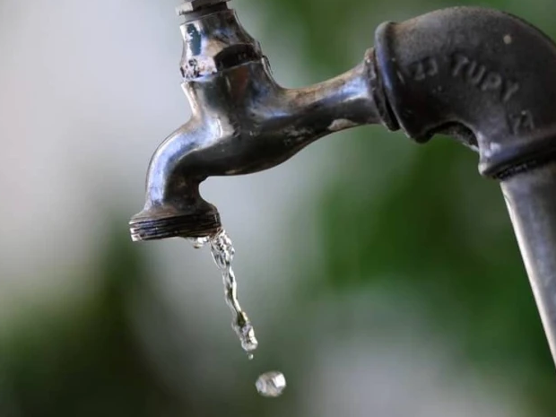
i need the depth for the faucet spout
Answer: Around 37.2 centimeters
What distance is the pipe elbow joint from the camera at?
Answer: Around 34.9 centimeters
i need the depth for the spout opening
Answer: Around 37.8 centimeters
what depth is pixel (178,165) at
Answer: Around 38.1 centimeters
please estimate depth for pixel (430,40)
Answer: Around 35.0 centimeters
